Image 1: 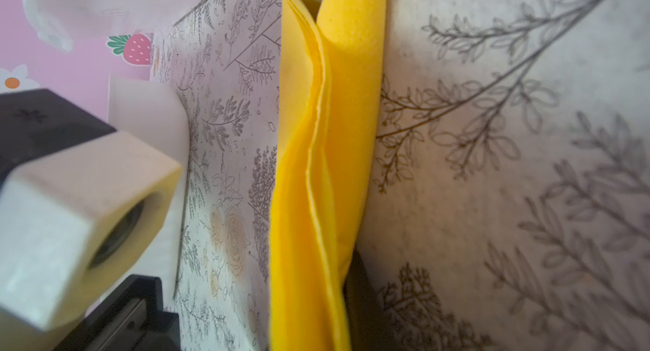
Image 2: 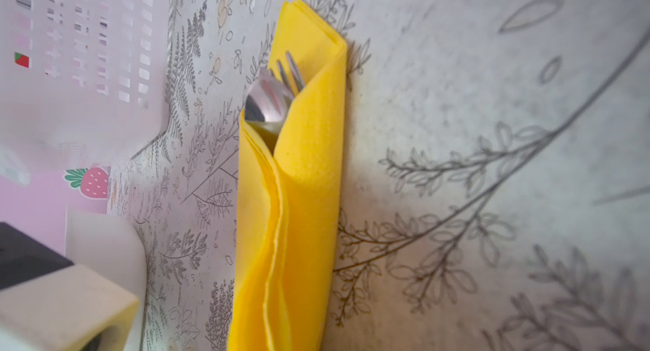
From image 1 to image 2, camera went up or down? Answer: up
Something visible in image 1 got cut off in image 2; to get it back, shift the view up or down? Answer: down
